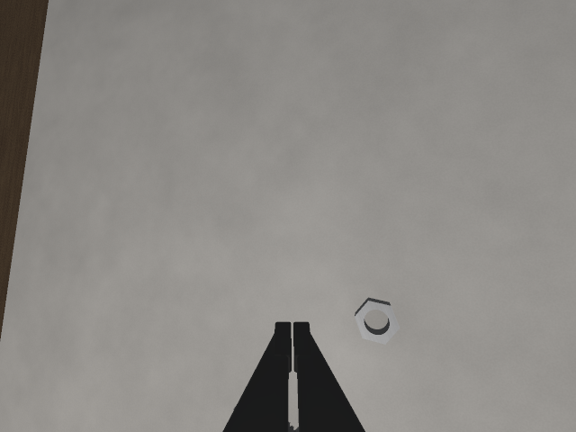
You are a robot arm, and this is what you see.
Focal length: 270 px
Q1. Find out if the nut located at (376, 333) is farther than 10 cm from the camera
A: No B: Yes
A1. B

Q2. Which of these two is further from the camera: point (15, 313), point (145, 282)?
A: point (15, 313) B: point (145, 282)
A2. A

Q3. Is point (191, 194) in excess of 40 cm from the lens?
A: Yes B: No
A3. B

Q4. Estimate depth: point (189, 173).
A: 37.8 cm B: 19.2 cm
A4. B

